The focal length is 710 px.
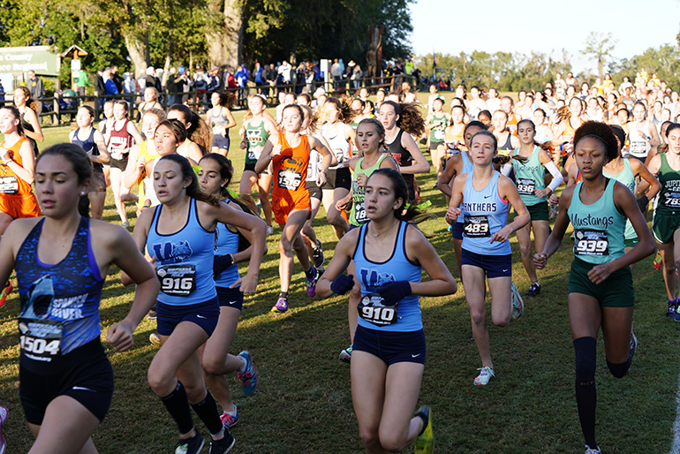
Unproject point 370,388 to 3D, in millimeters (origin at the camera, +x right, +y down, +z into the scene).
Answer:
(173, 916, 4051)

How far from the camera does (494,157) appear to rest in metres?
6.94

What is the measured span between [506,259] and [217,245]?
8.05 feet

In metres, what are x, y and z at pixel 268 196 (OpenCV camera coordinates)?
(-1.14, -0.49, 11.43)

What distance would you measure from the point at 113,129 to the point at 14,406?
6.83m

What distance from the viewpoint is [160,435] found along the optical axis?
5074 millimetres

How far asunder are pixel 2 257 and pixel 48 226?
10.0 inches

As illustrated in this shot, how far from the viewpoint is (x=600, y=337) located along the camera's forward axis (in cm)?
702

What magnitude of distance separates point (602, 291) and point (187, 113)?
4411mm

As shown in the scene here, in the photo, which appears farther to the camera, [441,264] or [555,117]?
[555,117]

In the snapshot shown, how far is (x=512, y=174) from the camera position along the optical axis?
28.9 ft

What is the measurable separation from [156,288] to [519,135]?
266 inches

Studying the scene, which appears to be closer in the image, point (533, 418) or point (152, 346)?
point (533, 418)

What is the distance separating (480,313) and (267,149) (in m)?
3.49

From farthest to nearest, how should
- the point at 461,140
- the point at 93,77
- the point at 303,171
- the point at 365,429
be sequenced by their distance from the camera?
the point at 93,77
the point at 461,140
the point at 303,171
the point at 365,429

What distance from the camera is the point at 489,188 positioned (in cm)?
629

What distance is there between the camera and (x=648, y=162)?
26.6 ft

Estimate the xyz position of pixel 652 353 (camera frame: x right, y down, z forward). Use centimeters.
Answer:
(289, 117, 659)

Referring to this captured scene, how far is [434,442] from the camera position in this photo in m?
4.88

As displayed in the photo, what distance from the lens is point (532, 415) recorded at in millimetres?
5312

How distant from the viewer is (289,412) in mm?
5461

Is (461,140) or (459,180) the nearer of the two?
(459,180)

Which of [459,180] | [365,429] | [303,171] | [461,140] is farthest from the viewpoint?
[461,140]
